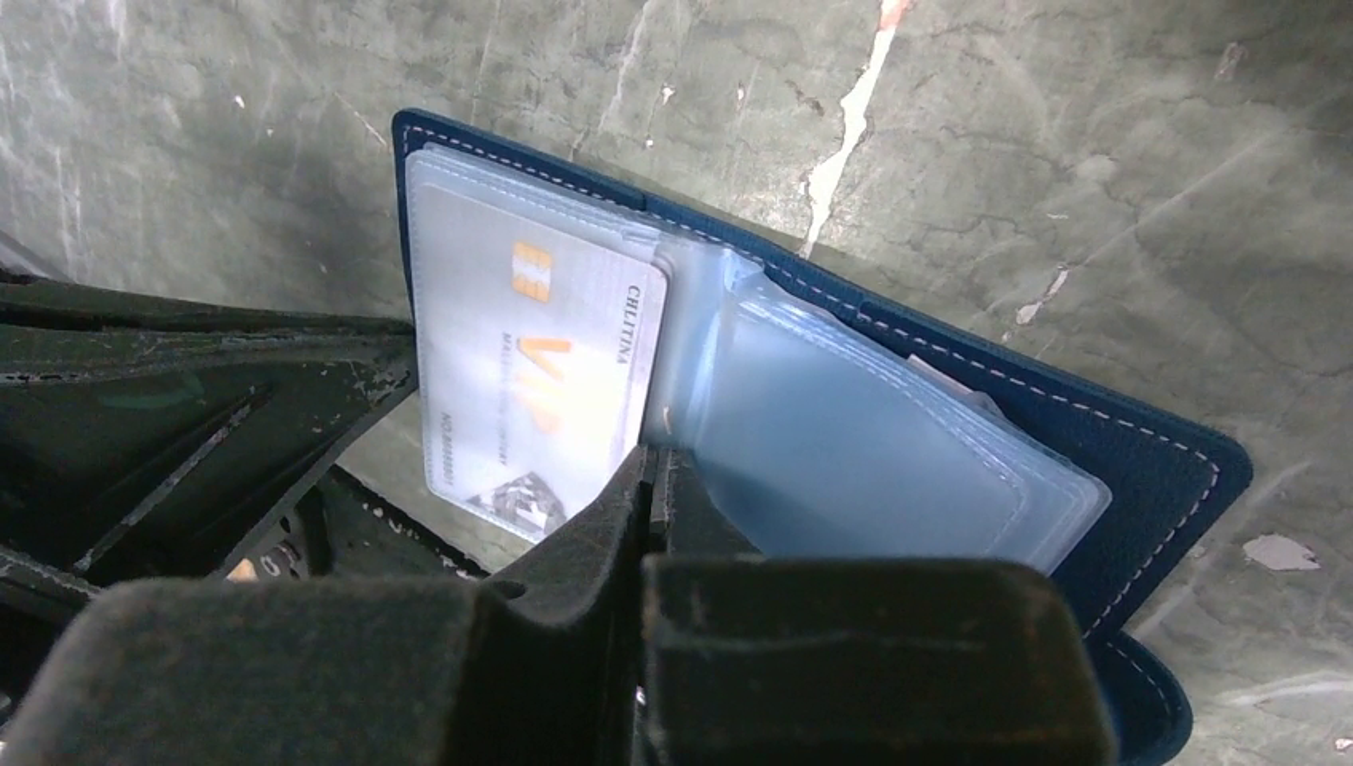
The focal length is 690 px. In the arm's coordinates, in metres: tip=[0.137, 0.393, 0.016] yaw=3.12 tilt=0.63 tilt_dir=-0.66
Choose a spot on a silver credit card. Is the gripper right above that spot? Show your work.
Silver credit card: pixel (535, 383)
Where the gripper would land: (677, 451)
Gap right in the image ≈ -0.029 m
Gap up in the image ≈ 0.014 m
Image right, in the arm's axes = (cos(yaw), sin(yaw)) = (cos(3.12), sin(3.12)) = (-1.000, 0.022)
Image up, in the arm's axes = (-sin(yaw), cos(yaw)) = (-0.022, -1.000)
Move = gap right · image right + gap up · image up = -0.029 · (-1.000, 0.022) + 0.014 · (-0.022, -1.000) = (0.029, -0.015) m
Target = tip + move = (0.137, 0.393) + (0.029, -0.015) = (0.166, 0.378) m
Length of the move = √(0.029² + (-0.015)²) = 0.033 m
Lined up (within 0.02 m)? 0.033 ≥ 0.02, so no
